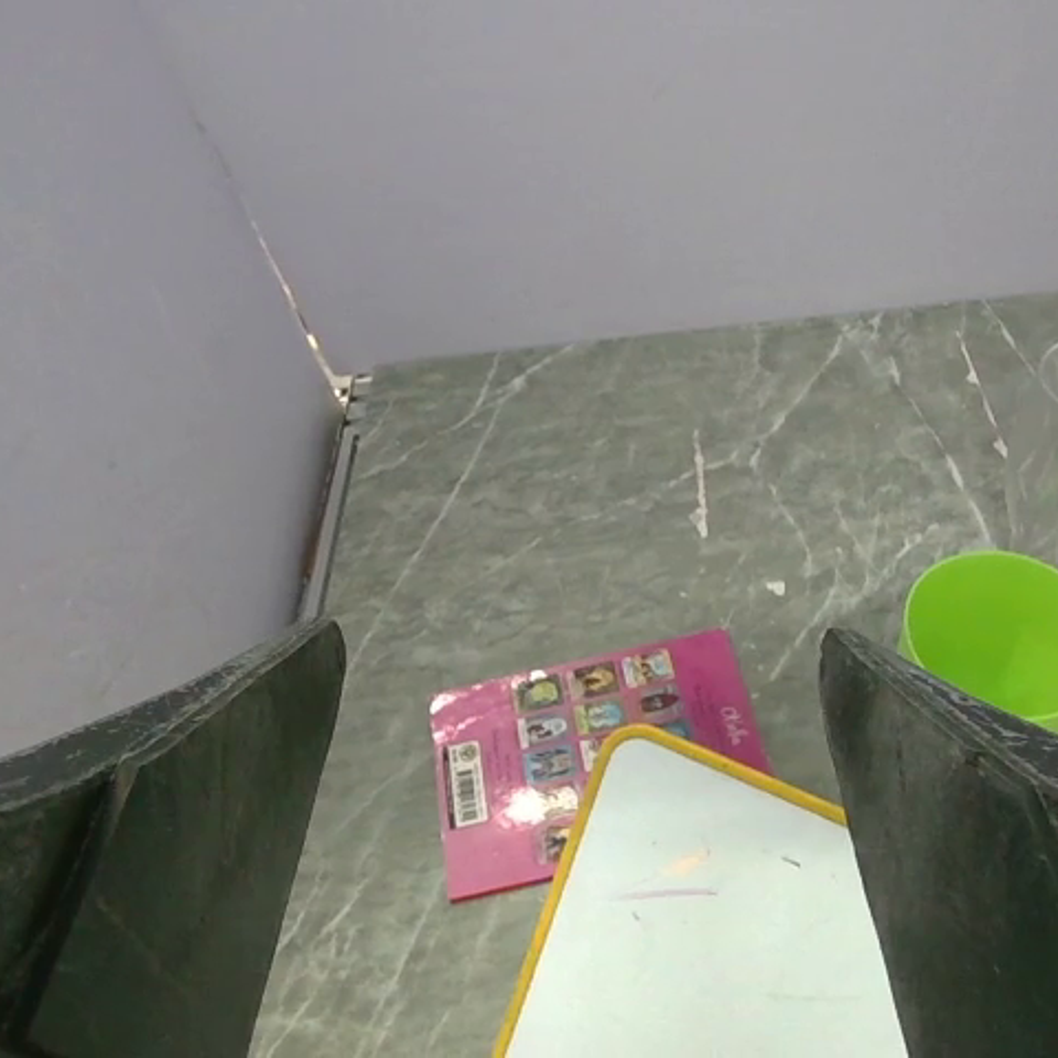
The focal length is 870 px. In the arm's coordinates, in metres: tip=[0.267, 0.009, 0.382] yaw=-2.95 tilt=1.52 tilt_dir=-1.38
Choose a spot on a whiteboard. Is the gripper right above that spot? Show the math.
Whiteboard: pixel (708, 924)
Spot straight below the gripper: (673, 970)
Gap right in the image ≈ 0.017 m
Gap up in the image ≈ 0.016 m
Image right, in the arm's axes = (cos(yaw), sin(yaw)) = (cos(-2.95), sin(-2.95)) = (-0.982, -0.190)
Image up, in the arm's axes = (-sin(yaw), cos(yaw)) = (0.190, -0.982)
Move = gap right · image right + gap up · image up = 0.017 · (-0.982, -0.190) + 0.016 · (0.190, -0.982) = (-0.014, -0.019) m
Target = tip + move = (0.267, 0.009) + (-0.014, -0.019) = (0.253, -0.010) m
Length of the move = √((-0.014)² + (-0.019)²) = 0.024 m
Lined up (within 0.02 m)? 0.024 ≥ 0.02, so no
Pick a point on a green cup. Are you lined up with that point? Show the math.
Green cup: pixel (997, 622)
Spot straight below the gripper: (673, 970)
Gap right in the image ≈ 0.166 m
Gap up in the image ≈ 0.145 m
Image right, in the arm's axes = (cos(yaw), sin(yaw)) = (cos(-2.95), sin(-2.95)) = (-0.982, -0.190)
Image up, in the arm's axes = (-sin(yaw), cos(yaw)) = (0.190, -0.982)
Move = gap right · image right + gap up · image up = 0.166 · (-0.982, -0.190) + 0.145 · (0.190, -0.982) = (-0.135, -0.174) m
Target = tip + move = (0.267, 0.009) + (-0.135, -0.174) = (0.132, -0.165) m
Length of the move = √((-0.135)² + (-0.174)²) = 0.220 m
Lined up (within 0.02 m)? 0.220 ≥ 0.02, so no
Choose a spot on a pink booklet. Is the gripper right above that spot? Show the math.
Pink booklet: pixel (516, 737)
Spot straight below the gripper: (673, 970)
Gap right in the image ≈ -0.094 m
Gap up in the image ≈ 0.151 m
Image right, in the arm's axes = (cos(yaw), sin(yaw)) = (cos(-2.95), sin(-2.95)) = (-0.982, -0.190)
Image up, in the arm's axes = (-sin(yaw), cos(yaw)) = (0.190, -0.982)
Move = gap right · image right + gap up · image up = -0.094 · (-0.982, -0.190) + 0.151 · (0.190, -0.982) = (0.121, -0.130) m
Target = tip + move = (0.267, 0.009) + (0.121, -0.130) = (0.388, -0.121) m
Length of the move = √(0.121² + (-0.130)²) = 0.178 m
Lined up (within 0.02 m)? 0.178 ≥ 0.02, so no
